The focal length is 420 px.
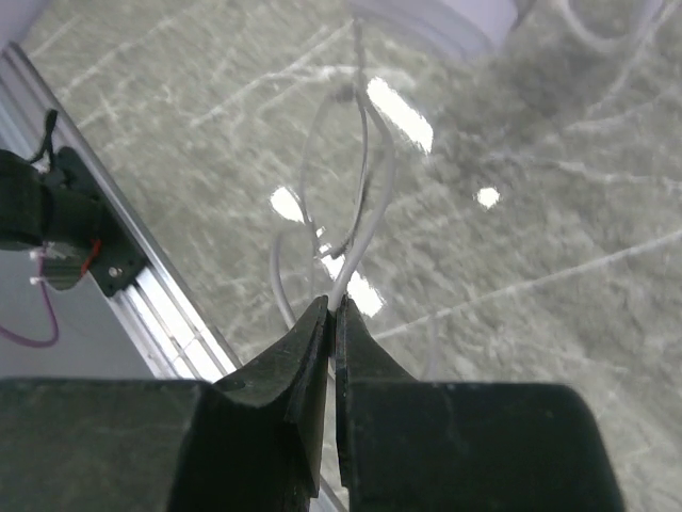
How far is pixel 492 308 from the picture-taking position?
350 millimetres

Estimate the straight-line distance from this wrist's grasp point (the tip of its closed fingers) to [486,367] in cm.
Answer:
24.6

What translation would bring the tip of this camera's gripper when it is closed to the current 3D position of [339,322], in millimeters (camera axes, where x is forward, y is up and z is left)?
(-33, -1, -3)

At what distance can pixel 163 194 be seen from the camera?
474 millimetres

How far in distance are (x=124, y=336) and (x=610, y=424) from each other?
0.489 m

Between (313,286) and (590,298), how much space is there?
0.237 m

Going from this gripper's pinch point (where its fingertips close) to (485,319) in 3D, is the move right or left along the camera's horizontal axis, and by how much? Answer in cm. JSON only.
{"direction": "right", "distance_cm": 12.0}

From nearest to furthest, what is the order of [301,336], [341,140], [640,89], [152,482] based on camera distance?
[152,482] < [301,336] < [640,89] < [341,140]

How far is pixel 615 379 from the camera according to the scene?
31.8 cm

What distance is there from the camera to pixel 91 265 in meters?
0.492

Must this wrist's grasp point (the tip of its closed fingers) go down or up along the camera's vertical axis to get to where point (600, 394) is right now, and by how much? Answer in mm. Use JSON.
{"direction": "down", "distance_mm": 90}

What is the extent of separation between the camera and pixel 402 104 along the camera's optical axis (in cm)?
38.4

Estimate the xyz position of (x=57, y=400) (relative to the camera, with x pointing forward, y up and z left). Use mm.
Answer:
(33, -12, 23)

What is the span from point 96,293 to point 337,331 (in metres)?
0.490

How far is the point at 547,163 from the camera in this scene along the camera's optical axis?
0.341 m

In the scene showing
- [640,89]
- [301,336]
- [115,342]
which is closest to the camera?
[301,336]

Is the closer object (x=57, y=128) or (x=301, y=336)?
(x=301, y=336)

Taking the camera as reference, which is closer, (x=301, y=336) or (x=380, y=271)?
(x=301, y=336)

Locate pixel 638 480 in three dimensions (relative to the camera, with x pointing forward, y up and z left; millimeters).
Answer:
(310, -169, -217)

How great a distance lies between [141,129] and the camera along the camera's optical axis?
490 mm

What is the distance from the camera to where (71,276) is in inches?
19.92

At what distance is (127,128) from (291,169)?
0.231 m

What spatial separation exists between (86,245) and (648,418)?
57.5 centimetres

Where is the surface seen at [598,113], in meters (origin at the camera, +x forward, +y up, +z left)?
(0.330, 0.111, -0.198)

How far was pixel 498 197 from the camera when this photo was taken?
0.353 m

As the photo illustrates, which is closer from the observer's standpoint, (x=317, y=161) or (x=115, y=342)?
(x=317, y=161)

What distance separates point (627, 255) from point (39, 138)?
67.8 centimetres
